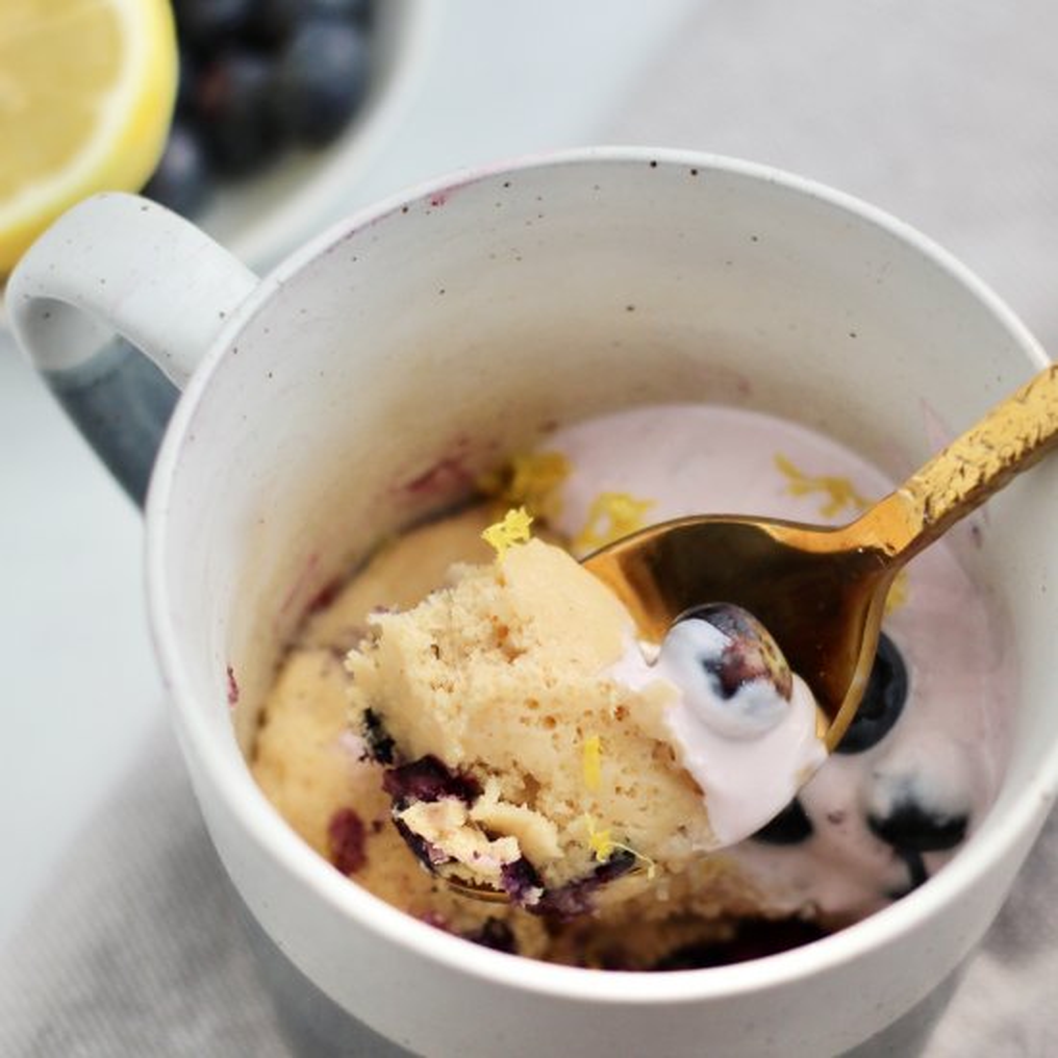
1. distance the mug handle at <122, 320> and point <408, 337>
Options: 0.04 m | 0.11 m | 0.06 m | 0.02 m
0.04 m
2. What's the range from the camera to point <681, 701>?
Options: 0.46 m | 1.57 m | 0.85 m | 0.25 m
0.25 m
3. Where along the depth axis is the mug handle at <122, 320>, counting from the camera?
Options: 0.25 m | 0.15 m
0.25 m
4. Can you tell how far point <408, 337> is from the camera?
Options: 0.13 m | 0.03 m | 0.06 m | 0.27 m
0.27 m
5. Find the depth of point <891, 741>.
Options: 0.15 m | 0.08 m | 0.05 m | 0.27 m
0.27 m
6. Quick one: depth of point <710, 722>?
Options: 0.47 m | 0.25 m | 0.13 m
0.25 m
